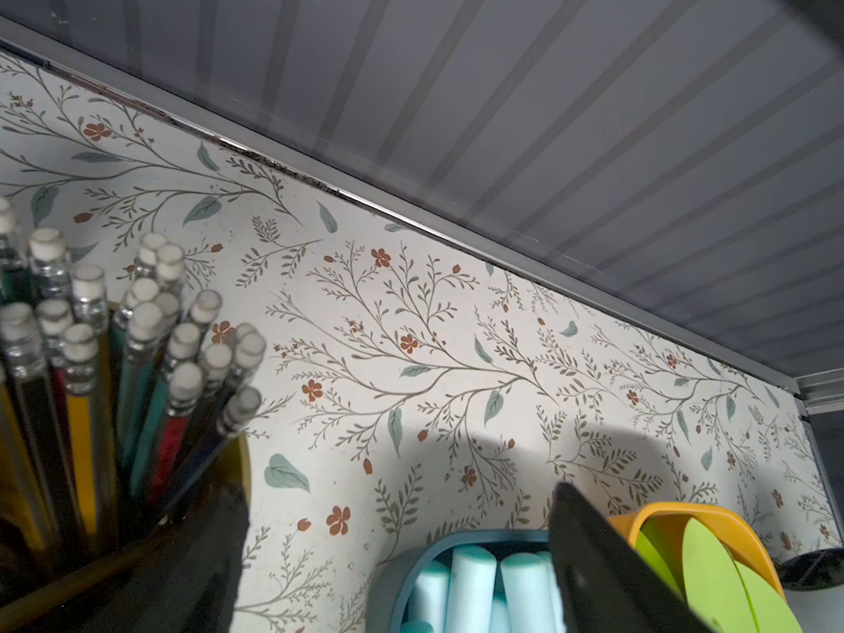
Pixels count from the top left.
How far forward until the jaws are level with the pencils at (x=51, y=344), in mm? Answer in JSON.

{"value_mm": 26}

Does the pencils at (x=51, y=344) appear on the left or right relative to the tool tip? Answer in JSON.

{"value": "left"}

